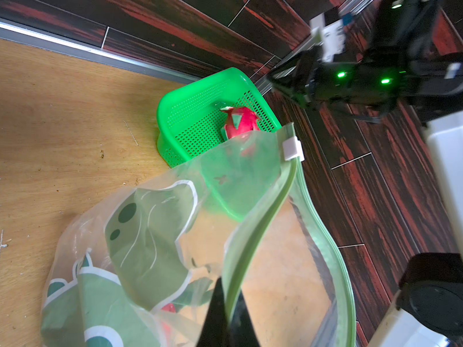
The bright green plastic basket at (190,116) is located 41 centimetres from the end effector's fingertips.
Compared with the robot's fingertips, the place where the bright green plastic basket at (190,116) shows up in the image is higher.
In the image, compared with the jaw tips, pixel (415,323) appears lower.
